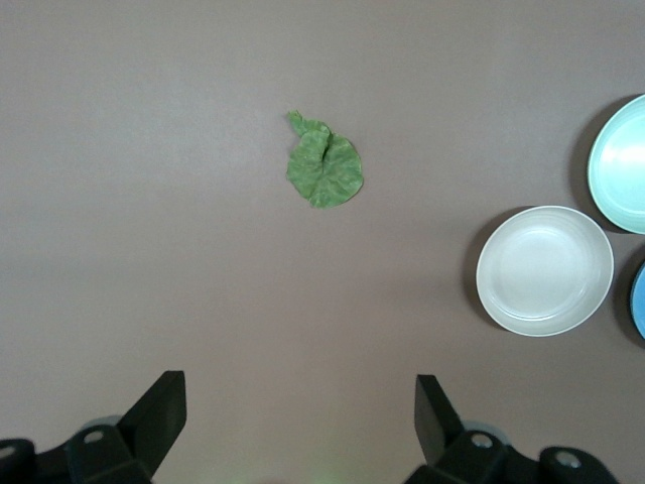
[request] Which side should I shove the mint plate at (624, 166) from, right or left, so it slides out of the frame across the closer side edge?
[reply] left
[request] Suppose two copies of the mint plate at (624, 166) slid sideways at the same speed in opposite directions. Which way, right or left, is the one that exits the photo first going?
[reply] right
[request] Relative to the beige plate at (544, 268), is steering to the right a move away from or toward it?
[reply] toward
